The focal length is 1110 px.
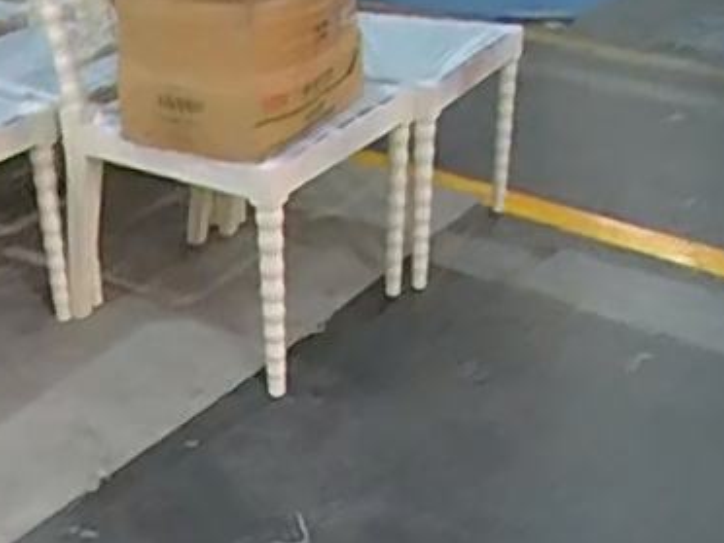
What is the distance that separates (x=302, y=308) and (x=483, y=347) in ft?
1.210

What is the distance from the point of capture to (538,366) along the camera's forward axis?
2.104 m

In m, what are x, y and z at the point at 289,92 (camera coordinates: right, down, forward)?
(-0.113, -0.278, 1.718)

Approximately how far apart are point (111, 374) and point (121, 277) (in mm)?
197

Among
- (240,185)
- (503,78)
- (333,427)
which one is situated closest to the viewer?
(240,185)

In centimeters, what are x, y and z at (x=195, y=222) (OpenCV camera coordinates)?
(-35.7, -10.4, 236.1)

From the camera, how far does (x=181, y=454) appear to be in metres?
1.768

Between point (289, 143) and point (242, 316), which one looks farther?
point (242, 316)

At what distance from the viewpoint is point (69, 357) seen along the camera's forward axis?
206.1 centimetres

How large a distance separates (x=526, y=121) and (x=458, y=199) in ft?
0.853

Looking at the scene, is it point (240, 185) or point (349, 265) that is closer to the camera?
point (240, 185)

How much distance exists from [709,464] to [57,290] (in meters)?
1.227

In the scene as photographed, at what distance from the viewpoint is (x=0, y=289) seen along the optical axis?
213.5 centimetres

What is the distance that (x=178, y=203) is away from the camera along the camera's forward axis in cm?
227.5

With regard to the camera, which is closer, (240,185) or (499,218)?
(240,185)

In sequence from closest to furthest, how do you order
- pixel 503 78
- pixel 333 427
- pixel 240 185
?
pixel 240 185
pixel 333 427
pixel 503 78

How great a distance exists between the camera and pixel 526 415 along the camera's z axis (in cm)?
207.6

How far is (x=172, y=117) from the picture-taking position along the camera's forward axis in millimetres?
1691

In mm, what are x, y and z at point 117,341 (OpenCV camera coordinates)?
(-466, 133, 2091)

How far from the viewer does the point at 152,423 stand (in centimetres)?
177.0

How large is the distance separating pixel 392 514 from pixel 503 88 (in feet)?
3.336

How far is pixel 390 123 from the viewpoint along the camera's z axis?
6.494 feet

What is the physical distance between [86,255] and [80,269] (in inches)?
1.28
